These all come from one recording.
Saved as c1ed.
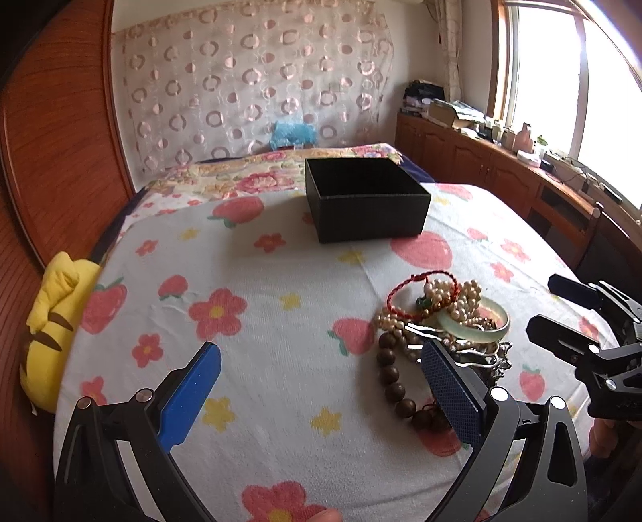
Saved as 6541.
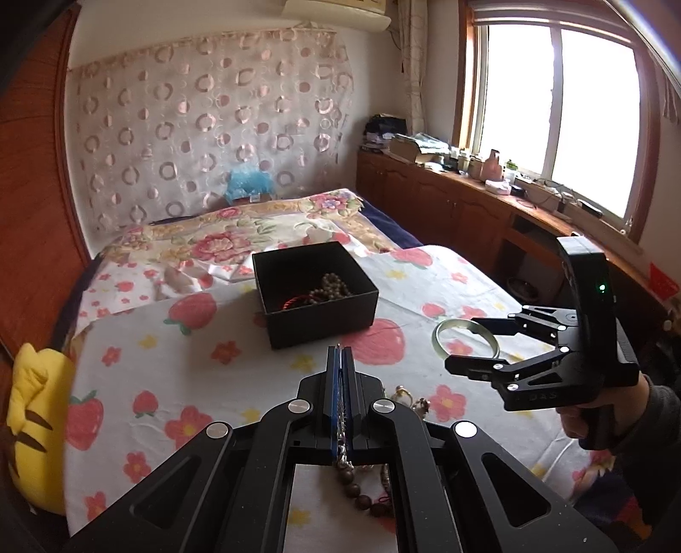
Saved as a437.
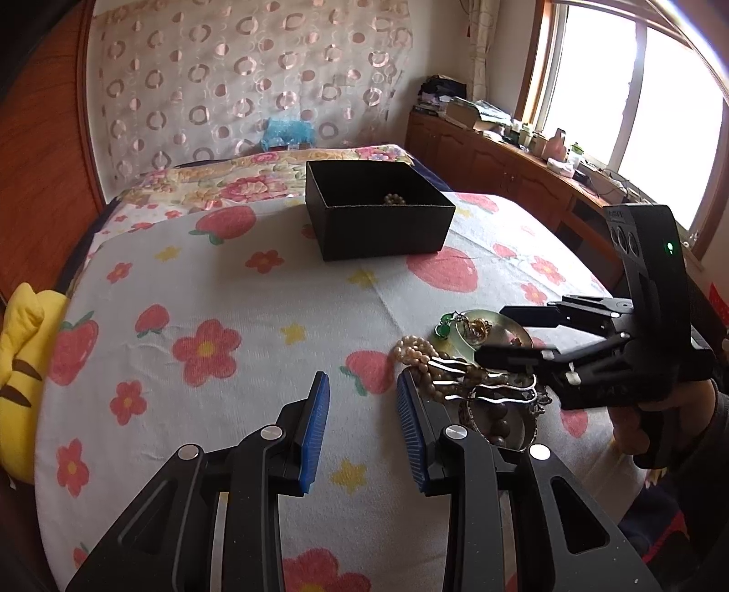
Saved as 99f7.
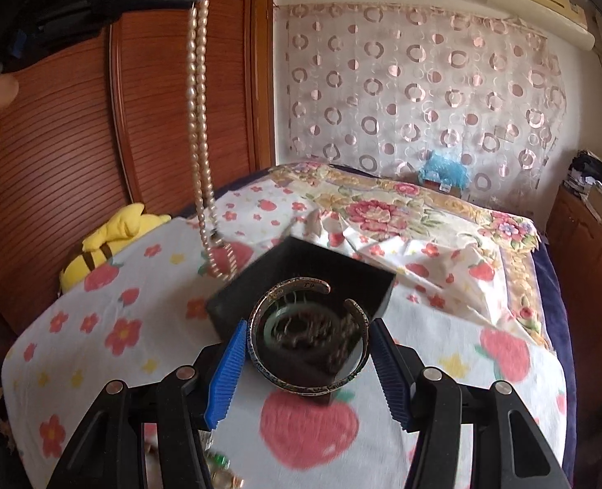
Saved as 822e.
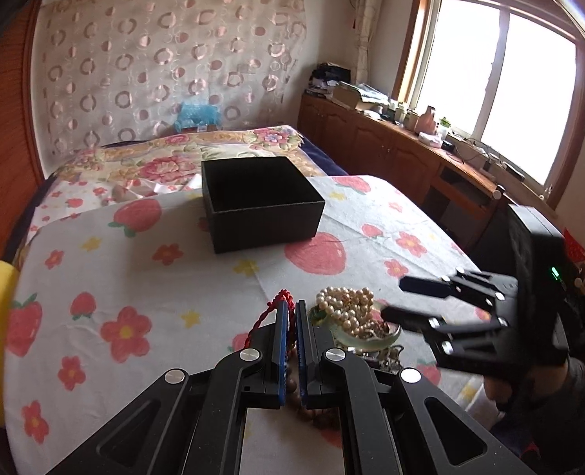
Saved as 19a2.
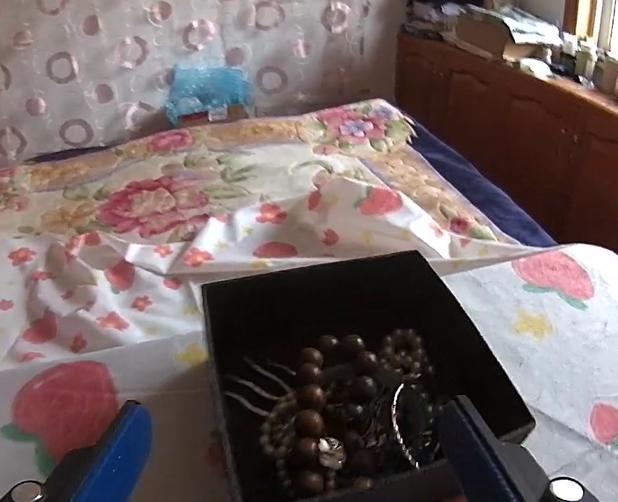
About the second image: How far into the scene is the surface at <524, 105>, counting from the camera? approximately 113.3 centimetres
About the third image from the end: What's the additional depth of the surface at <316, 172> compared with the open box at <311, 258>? approximately 107.3 centimetres
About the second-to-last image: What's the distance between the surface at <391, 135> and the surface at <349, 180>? approximately 117.4 centimetres
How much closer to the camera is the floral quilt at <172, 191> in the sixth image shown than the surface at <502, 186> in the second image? 16.7 centimetres
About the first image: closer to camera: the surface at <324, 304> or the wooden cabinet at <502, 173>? the surface at <324, 304>
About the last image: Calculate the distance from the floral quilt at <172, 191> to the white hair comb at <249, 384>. approximately 86.9 centimetres
